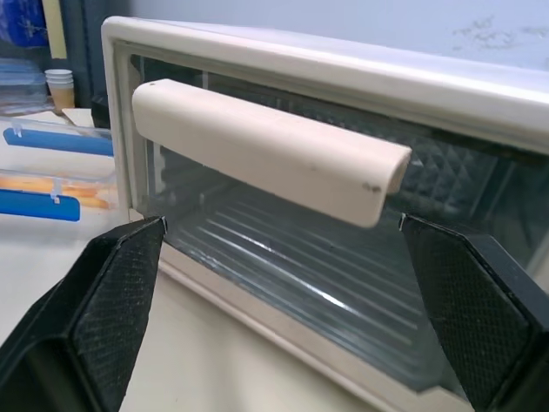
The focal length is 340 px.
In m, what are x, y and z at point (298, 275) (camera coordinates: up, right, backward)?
(-0.055, 0.019, -0.273)

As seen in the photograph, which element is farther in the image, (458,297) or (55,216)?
(55,216)

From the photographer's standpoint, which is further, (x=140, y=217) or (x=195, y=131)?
(x=140, y=217)

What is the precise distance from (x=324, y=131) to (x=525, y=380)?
3.88 inches

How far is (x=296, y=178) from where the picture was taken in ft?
0.449

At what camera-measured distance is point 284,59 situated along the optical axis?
161 millimetres

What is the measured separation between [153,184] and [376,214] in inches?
7.82

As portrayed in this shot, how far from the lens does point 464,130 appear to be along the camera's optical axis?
0.134m

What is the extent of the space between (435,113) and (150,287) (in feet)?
0.389

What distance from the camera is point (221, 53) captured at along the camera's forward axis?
0.582ft

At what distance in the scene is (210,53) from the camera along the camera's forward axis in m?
0.181

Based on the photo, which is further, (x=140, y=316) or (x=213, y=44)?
(x=213, y=44)

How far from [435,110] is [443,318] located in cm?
8.4

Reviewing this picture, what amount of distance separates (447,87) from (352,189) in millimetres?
51

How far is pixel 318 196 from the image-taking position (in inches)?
5.28

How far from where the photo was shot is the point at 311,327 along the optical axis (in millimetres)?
218

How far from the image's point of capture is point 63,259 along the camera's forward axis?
1.036 feet

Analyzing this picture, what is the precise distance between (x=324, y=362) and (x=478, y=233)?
162 mm

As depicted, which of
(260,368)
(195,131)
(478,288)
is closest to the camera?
(478,288)

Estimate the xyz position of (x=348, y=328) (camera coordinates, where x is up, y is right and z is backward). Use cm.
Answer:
(-8.2, 4.9, -22.9)

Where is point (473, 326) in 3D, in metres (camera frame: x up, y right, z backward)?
(-0.024, 0.040, -0.070)

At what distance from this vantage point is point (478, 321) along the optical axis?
0.068 metres

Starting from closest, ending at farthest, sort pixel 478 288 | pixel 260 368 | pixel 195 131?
pixel 478 288 → pixel 195 131 → pixel 260 368
